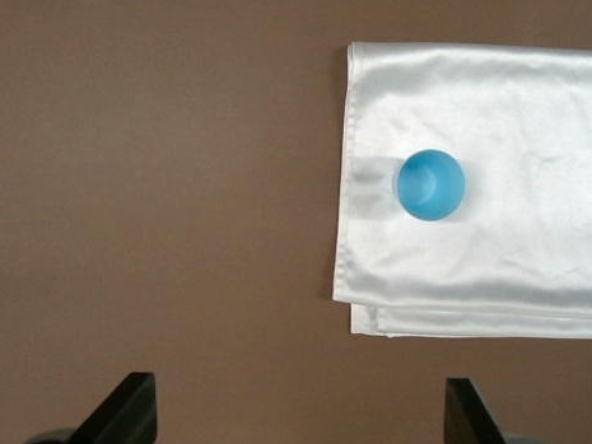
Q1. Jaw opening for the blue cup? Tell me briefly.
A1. 0.075 meters wide.

